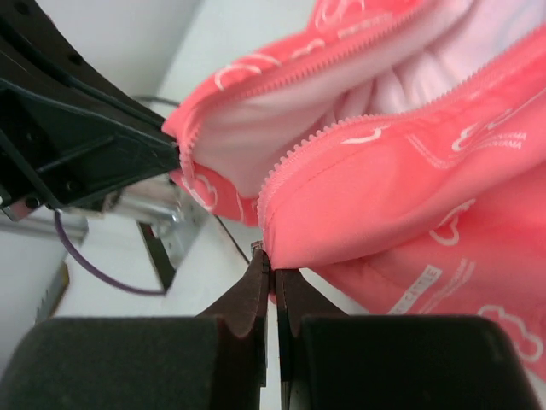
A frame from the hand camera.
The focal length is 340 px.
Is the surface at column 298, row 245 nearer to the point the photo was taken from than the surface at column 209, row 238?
yes

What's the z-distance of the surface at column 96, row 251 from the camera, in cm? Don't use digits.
sixty-two centimetres

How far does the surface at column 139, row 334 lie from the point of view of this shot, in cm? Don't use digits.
three centimetres

